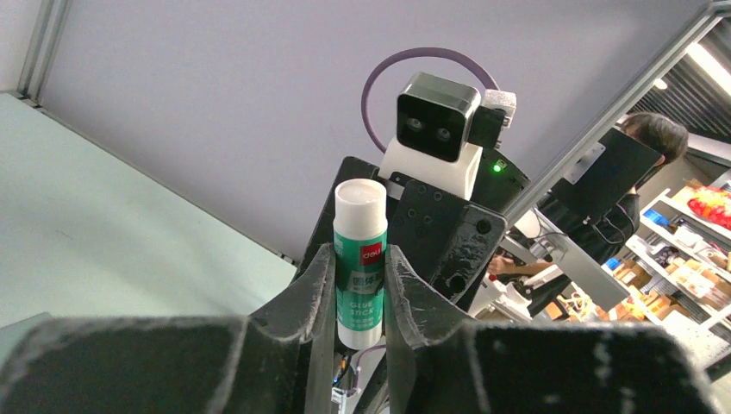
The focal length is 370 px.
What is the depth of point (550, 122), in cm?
79.0
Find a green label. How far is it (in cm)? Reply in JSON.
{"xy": [361, 254], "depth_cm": 12.2}
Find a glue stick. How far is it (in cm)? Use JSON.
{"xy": [359, 224], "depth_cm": 11.8}
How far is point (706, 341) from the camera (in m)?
3.117
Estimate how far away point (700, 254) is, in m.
3.376
